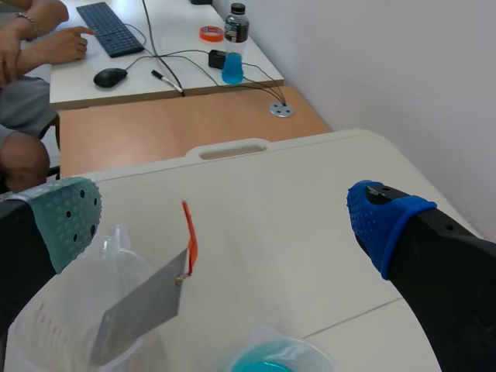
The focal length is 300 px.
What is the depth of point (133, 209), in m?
0.365
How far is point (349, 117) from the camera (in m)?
0.789
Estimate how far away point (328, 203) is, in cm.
40.8
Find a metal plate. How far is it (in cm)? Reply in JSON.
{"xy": [277, 108], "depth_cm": 90.0}
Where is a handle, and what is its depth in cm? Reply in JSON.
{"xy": [240, 147], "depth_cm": 46.9}
